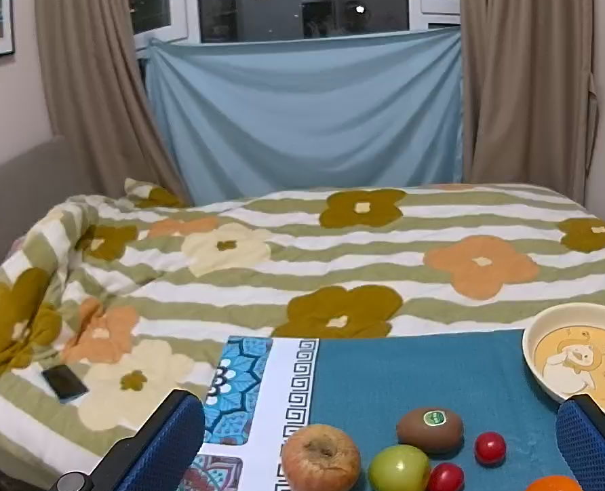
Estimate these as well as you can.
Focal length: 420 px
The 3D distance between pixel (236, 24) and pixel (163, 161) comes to 0.64 meters.
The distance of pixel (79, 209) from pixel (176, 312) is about 0.48 meters.
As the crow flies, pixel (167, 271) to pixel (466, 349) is 0.88 meters.
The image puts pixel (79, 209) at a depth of 1.13 meters.
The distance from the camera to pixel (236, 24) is 1.53 meters.
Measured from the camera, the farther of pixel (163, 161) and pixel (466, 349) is pixel (163, 161).
